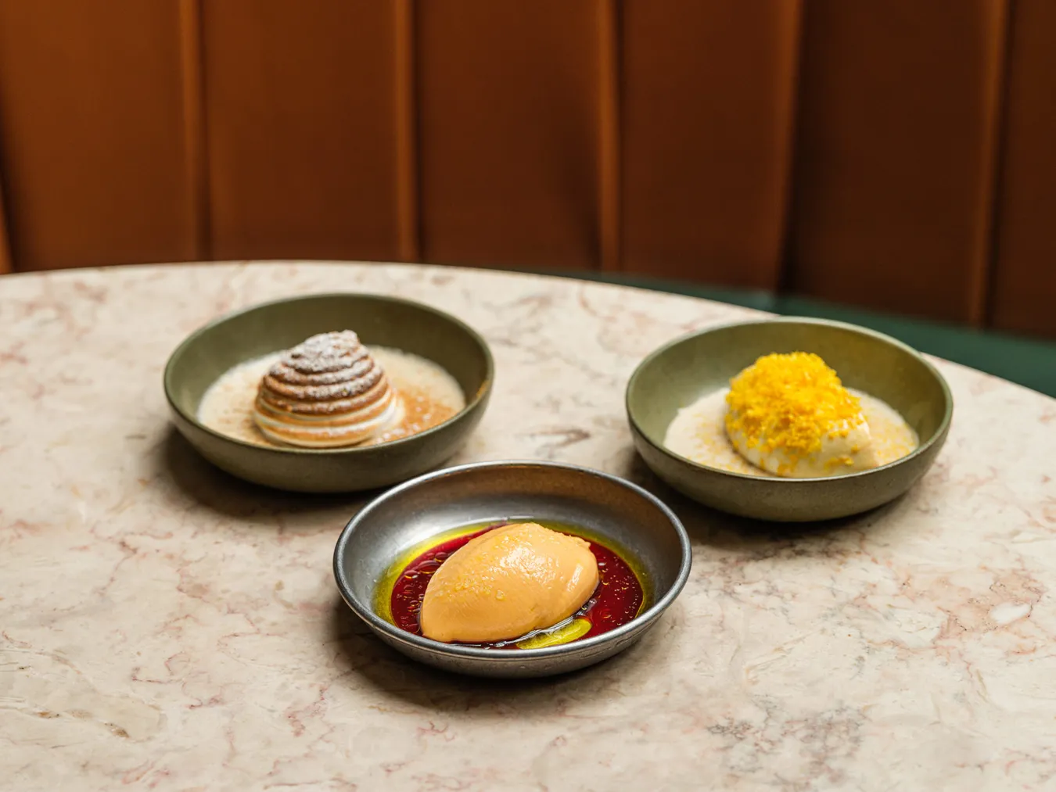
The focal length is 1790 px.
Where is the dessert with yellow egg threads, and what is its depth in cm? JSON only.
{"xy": [789, 424], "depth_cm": 85.0}
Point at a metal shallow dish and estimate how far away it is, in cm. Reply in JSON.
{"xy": [501, 503], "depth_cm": 85.1}
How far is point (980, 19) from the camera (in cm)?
114.4
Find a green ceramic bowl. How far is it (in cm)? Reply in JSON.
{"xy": [737, 352], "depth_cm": 96.5}
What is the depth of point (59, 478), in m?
0.894
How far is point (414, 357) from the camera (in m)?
1.004
